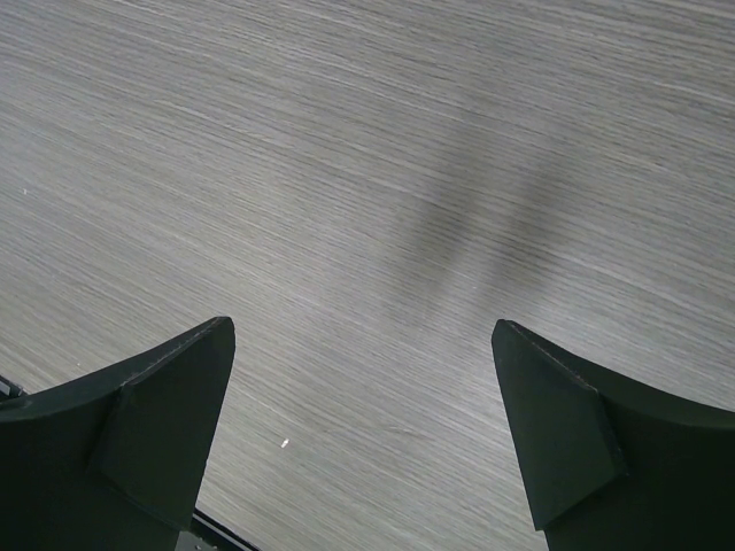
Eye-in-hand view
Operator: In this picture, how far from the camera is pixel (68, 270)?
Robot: Pixel (68, 270) lies at roughly 351mm from the camera.
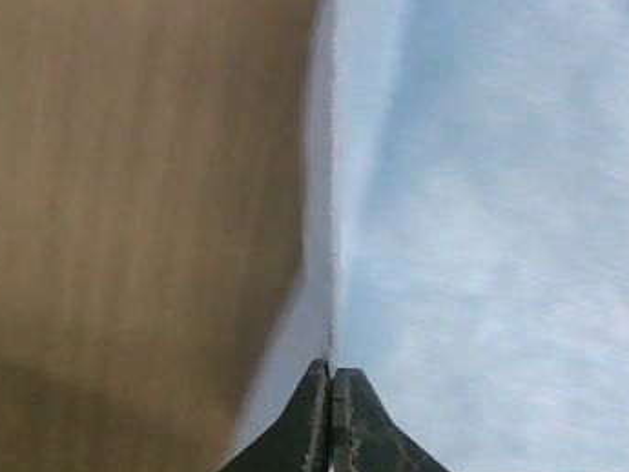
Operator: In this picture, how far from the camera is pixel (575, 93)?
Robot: Pixel (575, 93) lies at roughly 196mm from the camera.
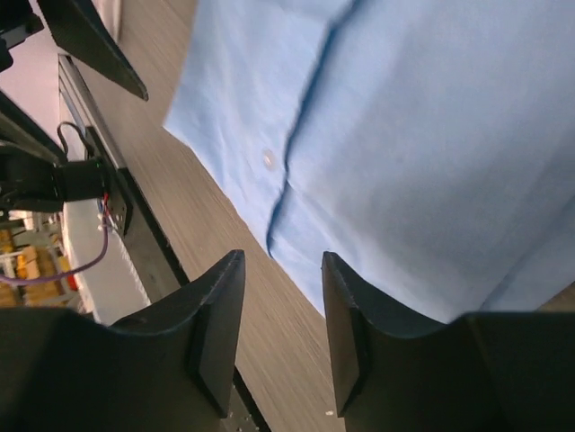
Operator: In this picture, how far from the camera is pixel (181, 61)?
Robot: Pixel (181, 61) lies at roughly 325mm from the camera.
